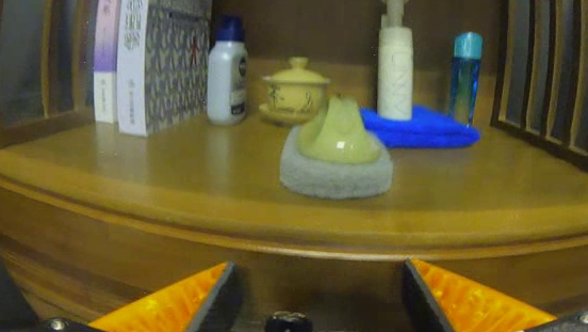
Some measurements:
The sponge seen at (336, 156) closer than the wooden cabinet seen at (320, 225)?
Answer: no
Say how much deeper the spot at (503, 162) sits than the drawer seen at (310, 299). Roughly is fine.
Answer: about 0.12m
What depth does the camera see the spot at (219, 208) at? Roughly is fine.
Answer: about 0.19m
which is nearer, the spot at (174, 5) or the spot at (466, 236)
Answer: the spot at (466, 236)
